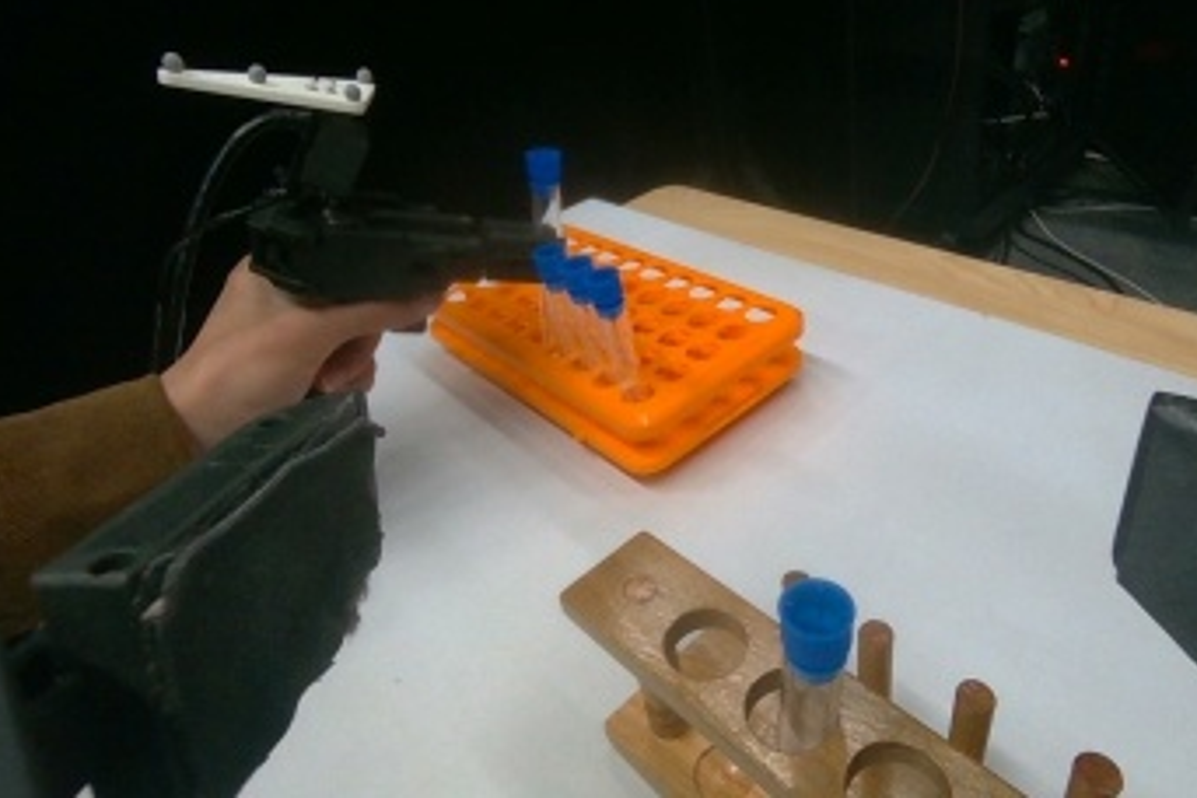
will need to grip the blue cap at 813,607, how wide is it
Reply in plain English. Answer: Around 0.014 meters across.
